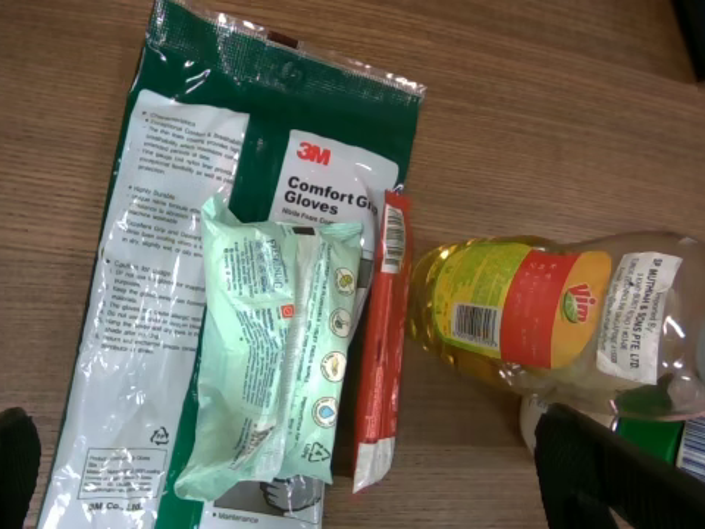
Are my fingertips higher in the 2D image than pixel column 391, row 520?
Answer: Yes
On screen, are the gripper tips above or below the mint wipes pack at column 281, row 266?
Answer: Below
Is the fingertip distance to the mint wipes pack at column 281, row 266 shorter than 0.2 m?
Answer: Yes
